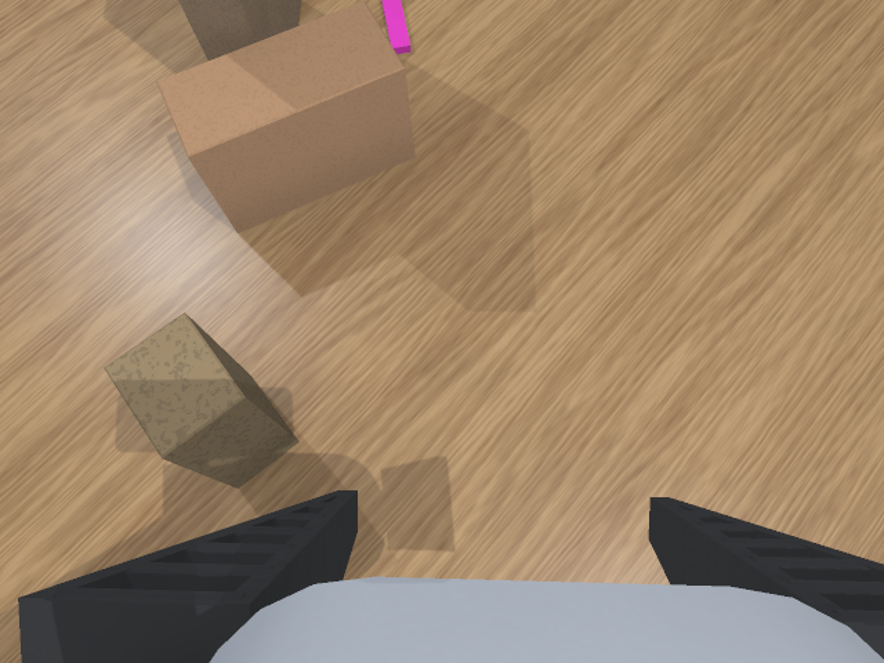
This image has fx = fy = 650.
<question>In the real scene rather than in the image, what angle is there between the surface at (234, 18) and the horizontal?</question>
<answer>90 degrees.</answer>
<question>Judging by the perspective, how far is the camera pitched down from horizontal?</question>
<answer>69 degrees.</answer>
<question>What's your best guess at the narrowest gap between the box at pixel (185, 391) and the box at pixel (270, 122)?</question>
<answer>8.1 cm.</answer>
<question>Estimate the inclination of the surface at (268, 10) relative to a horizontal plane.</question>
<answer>90 degrees.</answer>
